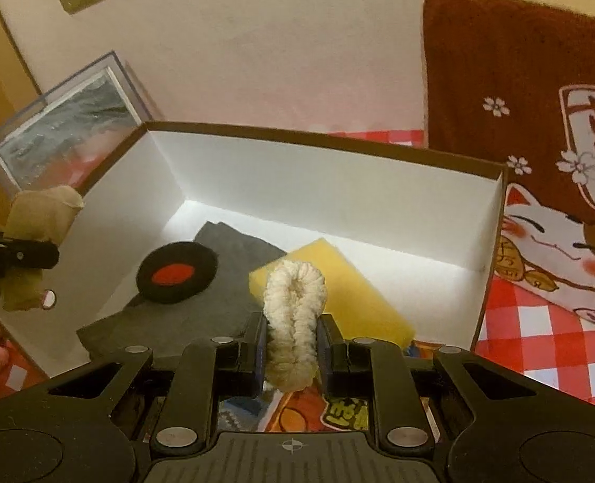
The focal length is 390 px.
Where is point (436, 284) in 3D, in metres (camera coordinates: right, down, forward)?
(0.117, 0.036, 0.317)

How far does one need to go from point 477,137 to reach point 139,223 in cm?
34.1

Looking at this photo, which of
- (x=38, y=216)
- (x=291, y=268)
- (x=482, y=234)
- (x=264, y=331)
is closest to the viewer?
(x=264, y=331)

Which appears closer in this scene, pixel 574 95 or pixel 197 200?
pixel 574 95

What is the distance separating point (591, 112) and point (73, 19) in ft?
1.938

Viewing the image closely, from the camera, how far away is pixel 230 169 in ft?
1.204

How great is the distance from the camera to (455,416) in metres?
0.072

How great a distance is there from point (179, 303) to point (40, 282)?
0.431ft

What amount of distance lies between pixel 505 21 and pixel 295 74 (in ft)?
1.044

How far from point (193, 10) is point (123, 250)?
0.293 meters

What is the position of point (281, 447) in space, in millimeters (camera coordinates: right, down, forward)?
(-2, 33, 56)

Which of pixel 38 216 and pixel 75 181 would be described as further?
pixel 75 181

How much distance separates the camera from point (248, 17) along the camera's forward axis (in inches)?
15.69

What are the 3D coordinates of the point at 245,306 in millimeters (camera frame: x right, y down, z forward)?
(-43, 53, 319)

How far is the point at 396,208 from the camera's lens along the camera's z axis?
304mm

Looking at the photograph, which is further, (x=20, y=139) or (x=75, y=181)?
(x=75, y=181)

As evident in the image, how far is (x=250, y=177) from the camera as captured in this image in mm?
362

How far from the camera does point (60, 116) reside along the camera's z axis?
1.374 feet

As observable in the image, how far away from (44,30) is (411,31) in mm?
514

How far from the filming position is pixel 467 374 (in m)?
0.077

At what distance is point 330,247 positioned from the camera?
314 millimetres

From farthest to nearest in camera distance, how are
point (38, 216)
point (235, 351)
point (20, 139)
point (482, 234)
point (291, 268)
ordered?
point (20, 139) > point (482, 234) > point (38, 216) > point (291, 268) > point (235, 351)

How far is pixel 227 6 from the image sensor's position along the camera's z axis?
0.391 meters
